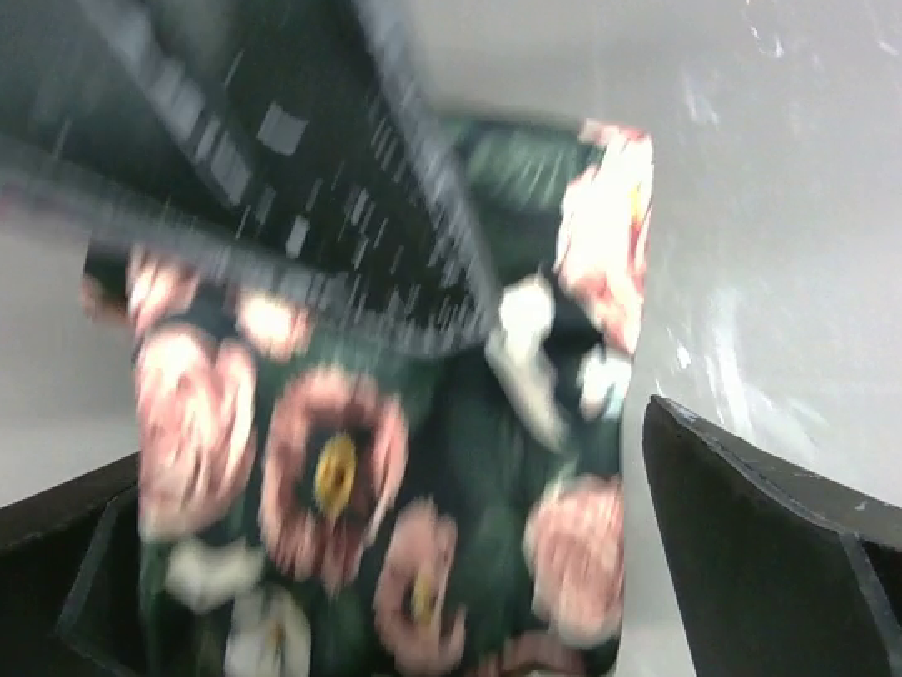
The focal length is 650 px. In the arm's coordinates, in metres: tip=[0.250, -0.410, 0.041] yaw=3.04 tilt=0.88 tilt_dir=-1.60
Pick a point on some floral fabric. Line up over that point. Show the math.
Floral fabric: at (368, 521)
Spot straight below the gripper: (450, 415)
Error right in the image ≈ -0.004 m
Error up in the image ≈ -0.004 m
Image right, in the arm's axes = (cos(yaw), sin(yaw)) = (cos(3.04), sin(3.04)) = (-0.995, 0.101)
Image up, in the arm's axes = (-sin(yaw), cos(yaw)) = (-0.101, -0.995)
Move = error right · image right + error up · image up = -0.004 · (-0.995, 0.101) + (-0.004) · (-0.101, -0.995) = (0.004, 0.004) m
Target = tip + move = (0.250, -0.410) + (0.004, 0.004) = (0.254, -0.406) m
Distance to move = √(0.004² + 0.004²) = 0.006 m
Lined up before moving (within 0.02 m)? 0.006 < 0.02, so yes
